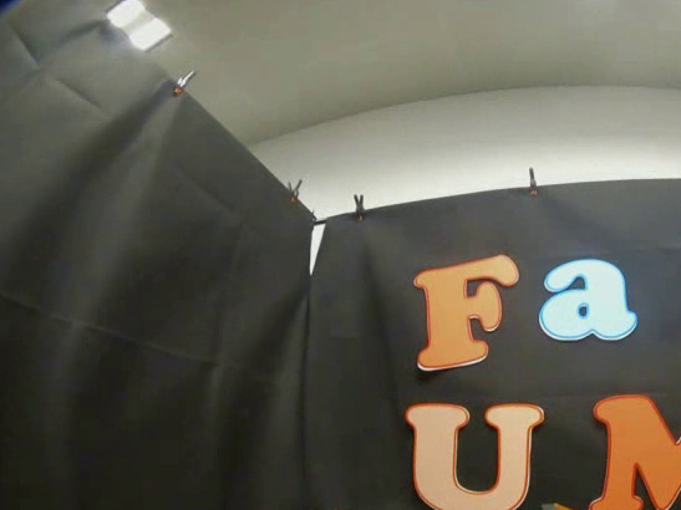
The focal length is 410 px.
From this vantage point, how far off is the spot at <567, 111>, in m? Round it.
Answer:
Approximately 1.75 m.
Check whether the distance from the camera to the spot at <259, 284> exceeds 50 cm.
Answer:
yep
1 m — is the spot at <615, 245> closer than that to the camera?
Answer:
yep
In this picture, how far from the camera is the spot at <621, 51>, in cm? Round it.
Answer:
It's 156 cm away.
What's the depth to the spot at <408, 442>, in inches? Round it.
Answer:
Roughly 31 in from the viewpoint.
